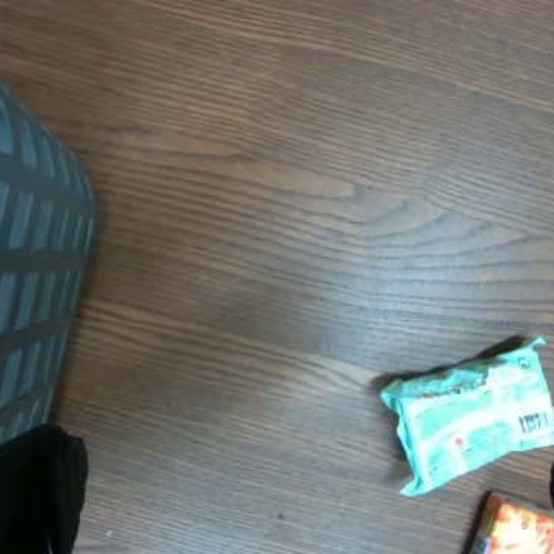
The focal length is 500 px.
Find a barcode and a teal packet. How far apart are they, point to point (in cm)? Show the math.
Barcode: at (534, 422), depth ≈ 34.3 cm
Teal packet: at (476, 408), depth ≈ 33.4 cm
Gap in the image plane ≈ 4.5 cm
Depth gap = 34.3 − 33.4 = 0.9 cm
Total distance = √(gap in the image plane² + depth gap²) = √(4.5² + 0.9²) = 4.6 cm
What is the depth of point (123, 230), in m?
0.342
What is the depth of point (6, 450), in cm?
7.8
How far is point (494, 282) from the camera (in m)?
0.362
